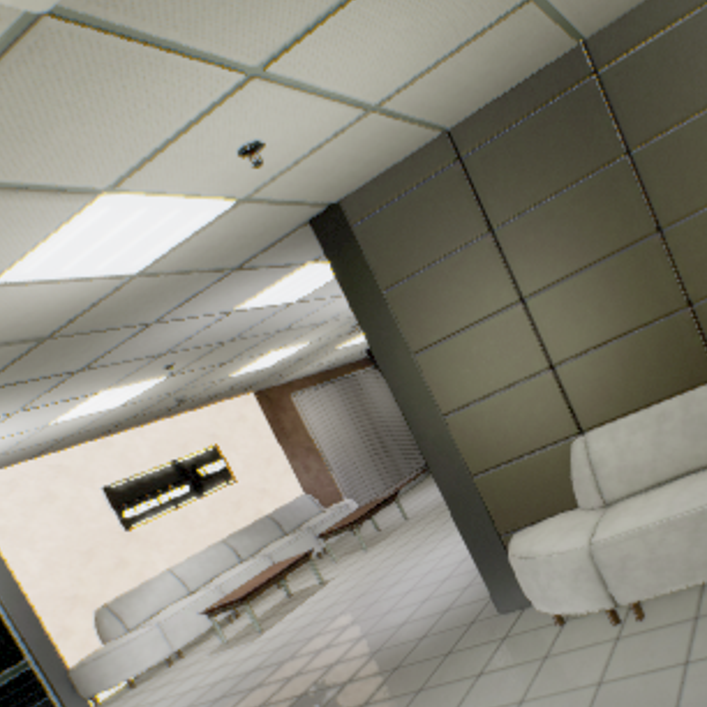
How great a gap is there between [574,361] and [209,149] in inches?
99.8

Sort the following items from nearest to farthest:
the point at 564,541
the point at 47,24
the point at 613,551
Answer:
the point at 47,24
the point at 613,551
the point at 564,541

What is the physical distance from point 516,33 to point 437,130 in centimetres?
105

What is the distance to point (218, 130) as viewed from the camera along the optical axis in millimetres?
3848

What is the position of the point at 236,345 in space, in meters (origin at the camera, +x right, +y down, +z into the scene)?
(-1.29, -0.02, 9.41)

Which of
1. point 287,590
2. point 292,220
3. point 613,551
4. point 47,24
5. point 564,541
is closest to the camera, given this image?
point 47,24

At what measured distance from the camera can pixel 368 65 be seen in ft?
12.5

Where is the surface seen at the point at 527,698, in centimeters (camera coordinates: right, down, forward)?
(97, 195, 383)

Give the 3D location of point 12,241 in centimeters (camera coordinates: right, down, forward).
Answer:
(-156, -48, 411)

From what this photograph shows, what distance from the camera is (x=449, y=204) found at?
17.2 feet

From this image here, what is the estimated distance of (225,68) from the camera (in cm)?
336

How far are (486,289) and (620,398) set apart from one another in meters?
1.19

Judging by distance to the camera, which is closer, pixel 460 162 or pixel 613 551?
pixel 613 551

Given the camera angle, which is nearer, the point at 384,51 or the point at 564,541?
the point at 384,51

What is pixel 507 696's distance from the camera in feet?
13.1

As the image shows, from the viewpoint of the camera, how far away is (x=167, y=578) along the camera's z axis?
37.6 ft

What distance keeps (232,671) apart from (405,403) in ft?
14.2

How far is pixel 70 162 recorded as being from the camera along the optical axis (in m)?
3.60

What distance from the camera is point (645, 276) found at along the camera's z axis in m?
4.61

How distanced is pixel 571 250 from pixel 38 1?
3.27 metres

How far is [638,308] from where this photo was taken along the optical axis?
4653mm

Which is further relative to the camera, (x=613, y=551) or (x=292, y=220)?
(x=292, y=220)

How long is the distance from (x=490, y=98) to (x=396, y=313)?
1555mm
